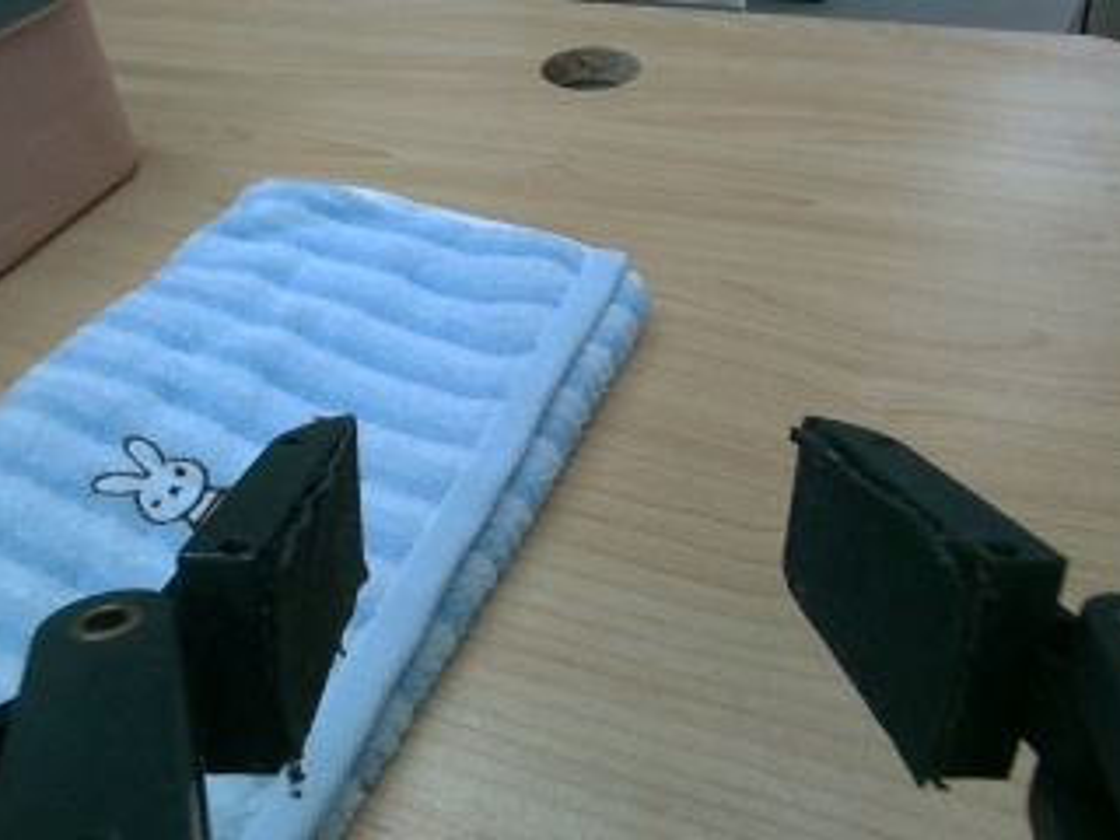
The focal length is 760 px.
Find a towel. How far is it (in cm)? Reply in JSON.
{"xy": [379, 306], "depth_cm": 23.6}
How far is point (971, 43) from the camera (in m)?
0.37
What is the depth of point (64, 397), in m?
0.21
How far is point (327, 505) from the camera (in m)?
0.09
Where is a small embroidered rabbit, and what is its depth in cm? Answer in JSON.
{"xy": [173, 491], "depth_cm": 19.3}
